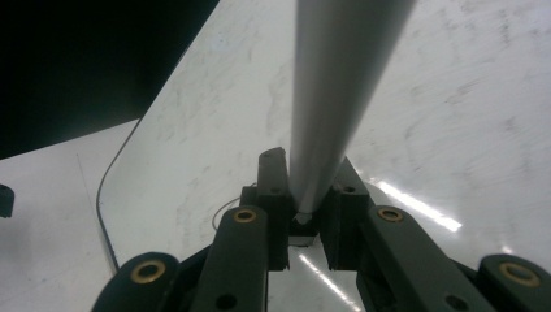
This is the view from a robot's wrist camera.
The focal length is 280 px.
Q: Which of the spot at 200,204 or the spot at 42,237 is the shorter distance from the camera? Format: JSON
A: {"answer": "spot at 200,204"}
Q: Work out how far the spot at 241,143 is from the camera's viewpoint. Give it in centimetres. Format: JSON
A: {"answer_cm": 16.2}
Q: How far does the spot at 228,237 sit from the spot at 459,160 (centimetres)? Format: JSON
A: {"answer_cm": 8.1}
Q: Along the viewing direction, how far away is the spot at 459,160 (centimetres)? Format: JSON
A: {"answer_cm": 9.5}
